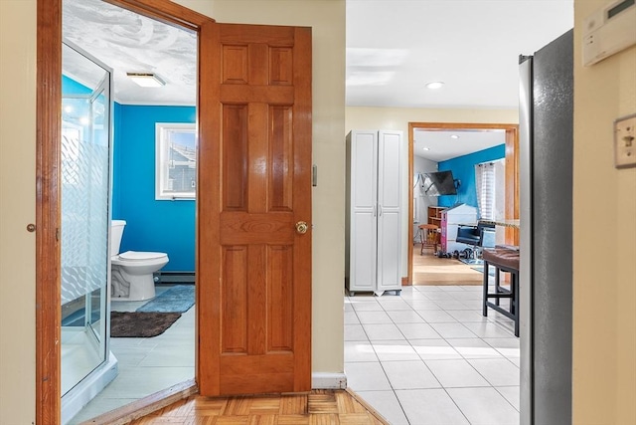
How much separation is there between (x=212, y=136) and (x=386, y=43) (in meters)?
1.79

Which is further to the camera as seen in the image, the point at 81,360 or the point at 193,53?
the point at 193,53

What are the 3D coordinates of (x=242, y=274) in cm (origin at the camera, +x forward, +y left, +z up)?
(183, 42, -35)

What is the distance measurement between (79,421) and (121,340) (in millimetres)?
985

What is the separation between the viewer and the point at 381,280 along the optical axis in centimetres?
393

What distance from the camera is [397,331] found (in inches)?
112

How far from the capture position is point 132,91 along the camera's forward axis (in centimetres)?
377

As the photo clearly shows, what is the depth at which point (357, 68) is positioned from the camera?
126 inches

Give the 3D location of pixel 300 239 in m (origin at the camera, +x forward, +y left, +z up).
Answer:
(1.84, 0.10, -0.15)

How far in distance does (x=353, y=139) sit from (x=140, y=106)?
9.09ft

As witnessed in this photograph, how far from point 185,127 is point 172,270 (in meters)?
1.85

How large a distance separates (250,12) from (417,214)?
8.61 meters

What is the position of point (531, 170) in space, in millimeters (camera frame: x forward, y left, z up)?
(1131, -741, 145)

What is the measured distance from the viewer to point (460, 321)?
3094mm

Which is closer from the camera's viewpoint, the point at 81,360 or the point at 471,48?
the point at 81,360

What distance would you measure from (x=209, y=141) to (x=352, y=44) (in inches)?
65.6

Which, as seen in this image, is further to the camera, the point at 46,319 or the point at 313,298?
the point at 313,298

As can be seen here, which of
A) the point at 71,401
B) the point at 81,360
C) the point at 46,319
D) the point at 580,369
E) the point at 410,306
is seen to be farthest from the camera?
the point at 410,306

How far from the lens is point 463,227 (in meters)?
6.97

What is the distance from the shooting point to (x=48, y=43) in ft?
4.06

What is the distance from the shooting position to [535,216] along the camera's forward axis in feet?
3.64

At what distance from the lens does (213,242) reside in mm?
1802

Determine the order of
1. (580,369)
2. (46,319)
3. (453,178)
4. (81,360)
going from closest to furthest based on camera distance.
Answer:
(580,369) < (46,319) < (81,360) < (453,178)
